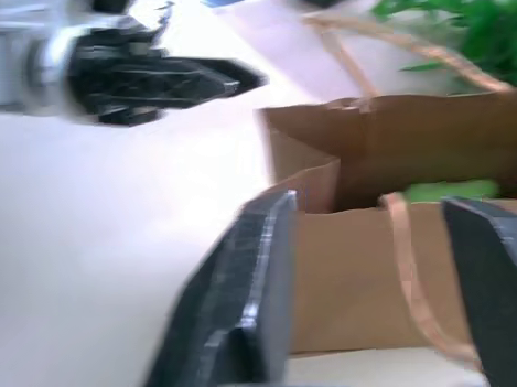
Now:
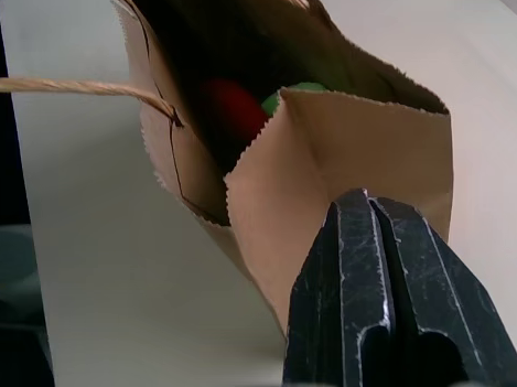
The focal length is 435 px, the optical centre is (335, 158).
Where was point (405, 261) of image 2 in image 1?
on the gripper
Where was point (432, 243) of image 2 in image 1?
on the gripper
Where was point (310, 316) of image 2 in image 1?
on the gripper
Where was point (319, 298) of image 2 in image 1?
on the gripper
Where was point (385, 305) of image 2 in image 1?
on the gripper
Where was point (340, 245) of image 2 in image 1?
on the gripper
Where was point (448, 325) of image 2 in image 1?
on the gripper
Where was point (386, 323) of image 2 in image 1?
on the gripper
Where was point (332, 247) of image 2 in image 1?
on the gripper
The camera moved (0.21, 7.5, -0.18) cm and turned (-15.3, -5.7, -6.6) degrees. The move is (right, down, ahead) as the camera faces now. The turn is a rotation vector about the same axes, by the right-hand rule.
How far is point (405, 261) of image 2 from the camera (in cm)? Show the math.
In image 1: it moves with the camera, so can't triangulate
Depth by eye ≈ 6.6 cm
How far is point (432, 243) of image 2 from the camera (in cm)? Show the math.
In image 1: it moves with the camera, so can't triangulate
Depth by eye ≈ 7.1 cm
